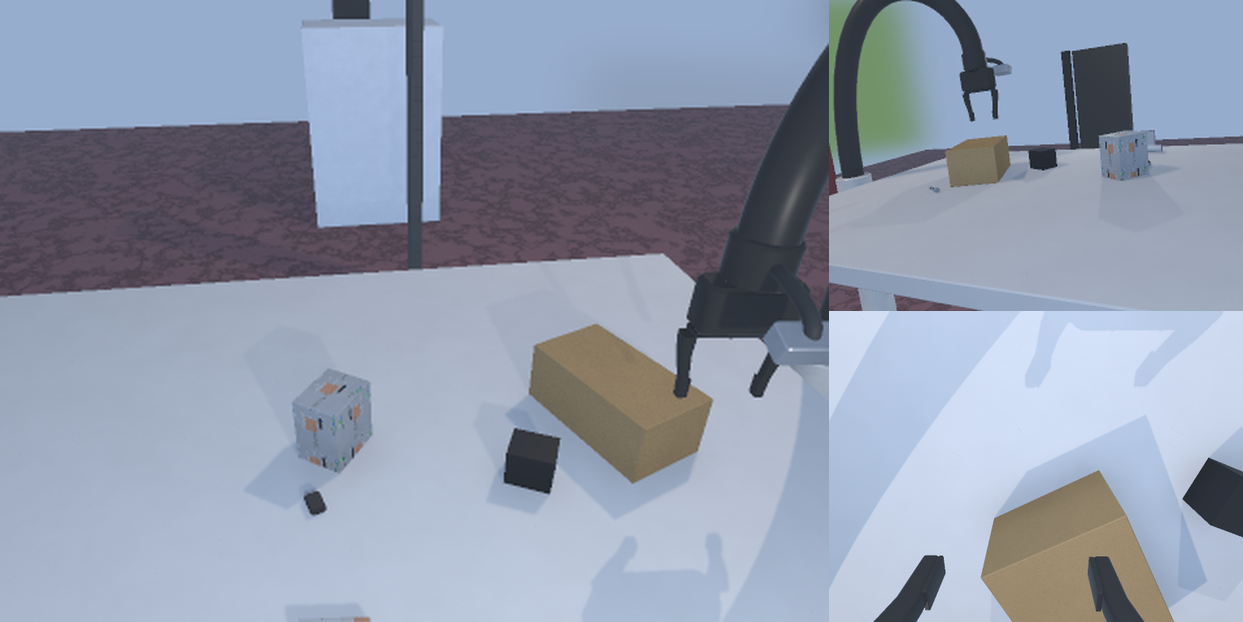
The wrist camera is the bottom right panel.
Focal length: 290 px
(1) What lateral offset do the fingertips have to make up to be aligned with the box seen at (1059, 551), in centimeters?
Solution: 2.6 cm right, more or less.
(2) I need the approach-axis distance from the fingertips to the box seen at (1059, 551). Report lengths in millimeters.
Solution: Looks like 46 mm.
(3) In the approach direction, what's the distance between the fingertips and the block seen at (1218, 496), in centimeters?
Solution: Roughly 9.6 cm ahead of the tips.
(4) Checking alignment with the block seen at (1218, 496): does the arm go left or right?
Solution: Pretty sure it's right.
